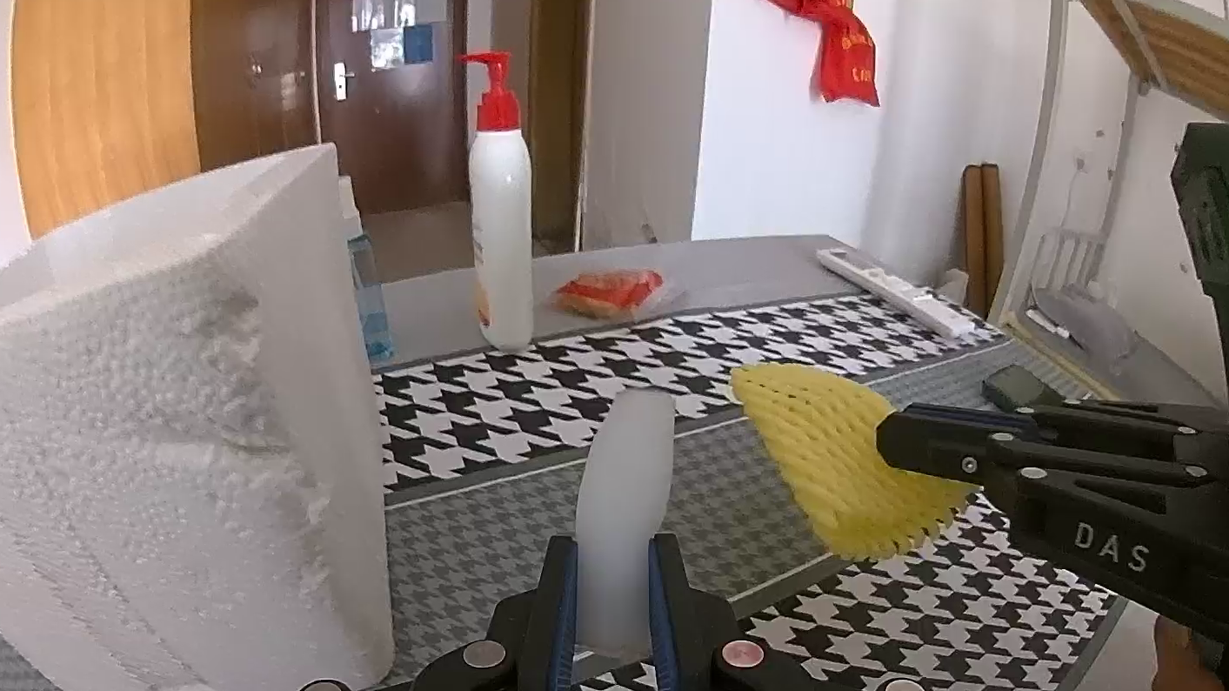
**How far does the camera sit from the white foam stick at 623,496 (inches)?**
I'd estimate 5.0 in.

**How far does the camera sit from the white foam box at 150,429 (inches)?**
I'd estimate 3.3 in.

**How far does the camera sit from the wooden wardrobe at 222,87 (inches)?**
I'd estimate 38.2 in.

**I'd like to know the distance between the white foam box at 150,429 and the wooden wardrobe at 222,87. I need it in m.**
Roughly 1.589 m.

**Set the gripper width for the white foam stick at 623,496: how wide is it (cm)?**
About 2.0 cm.

